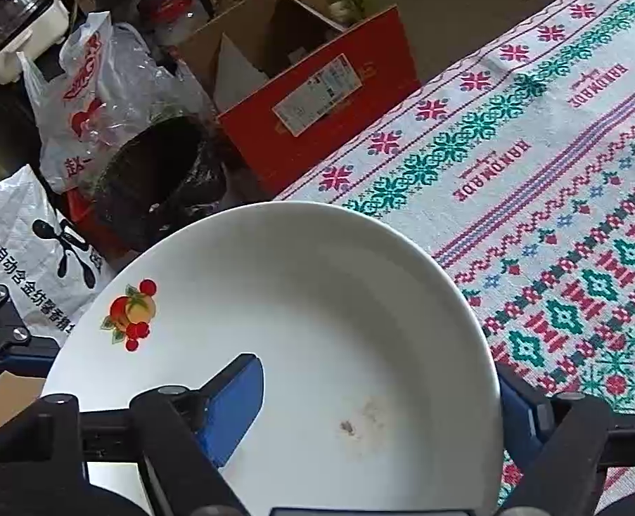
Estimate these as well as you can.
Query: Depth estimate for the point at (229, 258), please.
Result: Approx. 190 millimeters
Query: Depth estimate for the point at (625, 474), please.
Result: Approx. 123 millimeters
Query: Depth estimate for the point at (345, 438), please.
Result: Approx. 153 millimeters
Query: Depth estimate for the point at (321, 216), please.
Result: Approx. 172 millimeters
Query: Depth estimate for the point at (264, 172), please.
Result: Approx. 795 millimeters
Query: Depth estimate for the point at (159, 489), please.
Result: Approx. 65 millimeters
